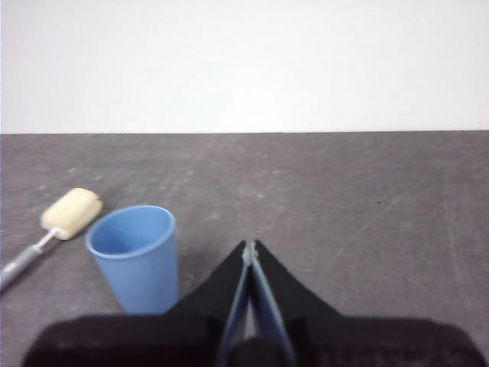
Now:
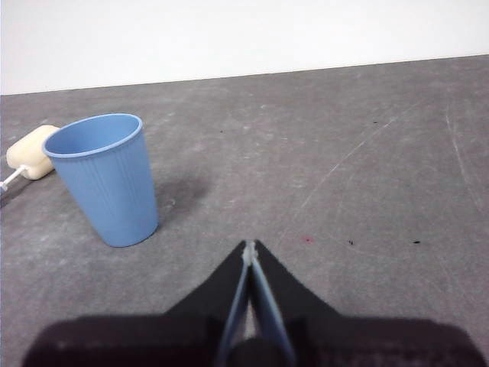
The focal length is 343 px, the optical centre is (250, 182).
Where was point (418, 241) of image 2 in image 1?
hidden
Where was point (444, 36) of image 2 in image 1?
[448, 111]
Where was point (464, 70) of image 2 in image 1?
[465, 147]
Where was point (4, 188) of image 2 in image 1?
[39, 251]
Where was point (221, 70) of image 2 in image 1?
[238, 127]
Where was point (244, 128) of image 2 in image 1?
[258, 197]
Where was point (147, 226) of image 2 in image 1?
hidden
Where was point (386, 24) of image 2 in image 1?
[394, 97]
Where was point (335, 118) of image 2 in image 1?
[342, 193]
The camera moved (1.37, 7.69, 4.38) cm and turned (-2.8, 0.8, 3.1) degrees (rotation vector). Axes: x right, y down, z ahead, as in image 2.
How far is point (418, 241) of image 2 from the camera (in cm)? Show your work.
In image 1: hidden, so can't triangulate
Depth by eye ≈ 28.4 cm
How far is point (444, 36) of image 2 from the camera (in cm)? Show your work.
In image 1: (448, 111)
Lens distortion: small
With the camera's turn undone = (448, 111) rotated by (2.8, -0.8, -3.1) degrees = (439, 83)
Disparity in y = 83 - 36 = 47 px
Pixels from centre = 83 - 182 = -99 px
Depth = (focal length · move down - pixels from centre · move ahead) / disparity = (343 · 7.69 - (-99) · 4.38) / 47 = (2637.67 - (-433.62)) / 47 = 3071.29 / 47 = 65.3 cm
